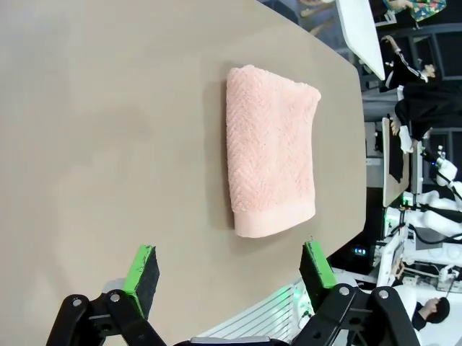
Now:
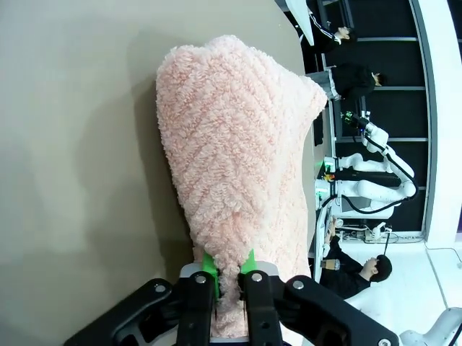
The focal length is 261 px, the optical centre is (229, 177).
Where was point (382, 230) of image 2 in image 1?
[449, 272]
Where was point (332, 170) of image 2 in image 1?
[409, 204]
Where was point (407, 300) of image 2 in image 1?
out of view
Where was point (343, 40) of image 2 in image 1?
[429, 77]
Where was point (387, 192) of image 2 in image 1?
[450, 224]
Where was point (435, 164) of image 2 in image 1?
out of view
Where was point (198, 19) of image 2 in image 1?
[261, 63]
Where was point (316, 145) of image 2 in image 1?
[391, 174]
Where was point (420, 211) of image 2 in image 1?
out of view
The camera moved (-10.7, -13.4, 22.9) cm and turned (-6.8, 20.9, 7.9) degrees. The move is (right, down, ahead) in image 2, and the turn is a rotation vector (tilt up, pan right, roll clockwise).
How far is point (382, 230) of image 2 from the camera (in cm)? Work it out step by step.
Match in image 1: (449, 272)
Lens distortion: too large to triangulate
Estimated depth ~ 246.2 cm
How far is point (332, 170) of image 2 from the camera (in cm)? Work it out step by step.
Match in image 1: (409, 204)
Lens distortion: too large to triangulate
Estimated depth ~ 239.1 cm
